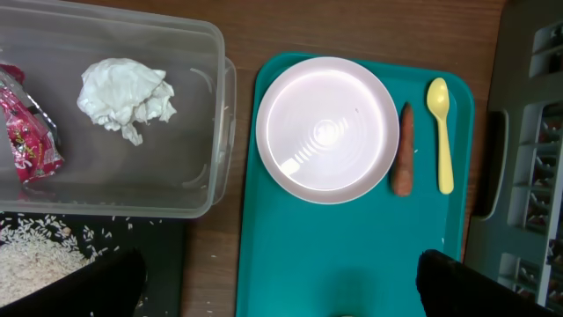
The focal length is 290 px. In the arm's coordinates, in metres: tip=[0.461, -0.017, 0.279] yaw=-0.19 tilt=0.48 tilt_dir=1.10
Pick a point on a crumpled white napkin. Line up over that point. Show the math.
Crumpled white napkin: at (126, 95)
Going straight down, the gripper lands at: (251, 185)
Error right in the image ≈ -0.139 m
Error up in the image ≈ 0.103 m
Image right, in the arm's axes = (cos(yaw), sin(yaw)) = (cos(-0.19), sin(-0.19)) = (0.982, -0.189)
Image up, in the arm's axes = (-sin(yaw), cos(yaw)) = (0.189, 0.982)
Move = error right × image right + error up × image up = -0.139 × (0.982, -0.189) + 0.103 × (0.189, 0.982) = (-0.117, 0.127) m
Goal = tip + move = (0.461, -0.017) + (-0.117, 0.127) = (0.344, 0.110) m
Length of the move = √((-0.117)² + 0.127²) = 0.173 m
Lined up already (within 0.02 m)? 0.173 ≥ 0.02, so no
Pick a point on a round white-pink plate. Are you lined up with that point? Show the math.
Round white-pink plate: at (327, 129)
Going straight down, the gripper lands at: (251, 185)
Error right in the image ≈ 0.100 m
Error up in the image ≈ 0.073 m
Image right, in the arm's axes = (cos(yaw), sin(yaw)) = (cos(-0.19), sin(-0.19)) = (0.982, -0.189)
Image up, in the arm's axes = (-sin(yaw), cos(yaw)) = (0.189, 0.982)
Move = error right × image right + error up × image up = 0.100 × (0.982, -0.189) + 0.073 × (0.189, 0.982) = (0.112, 0.053) m
Goal = tip + move = (0.461, -0.017) + (0.112, 0.053) = (0.573, 0.036) m
Length of the move = √(0.112² + 0.053²) = 0.124 m
Lined up (within 0.02 m)? 0.124 ≥ 0.02, so no
